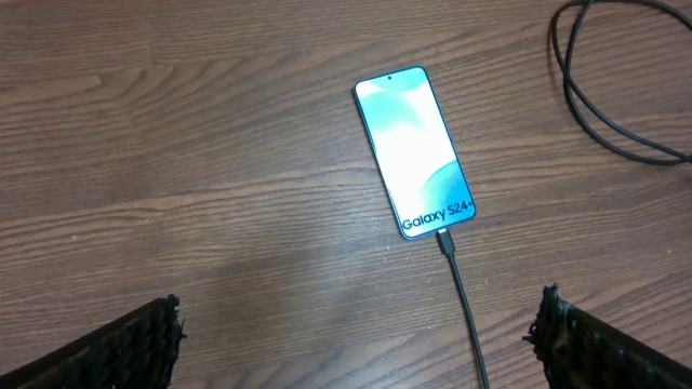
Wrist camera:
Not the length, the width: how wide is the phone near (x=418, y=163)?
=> Around 7.4 cm
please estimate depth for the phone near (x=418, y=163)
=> Around 33.0 cm
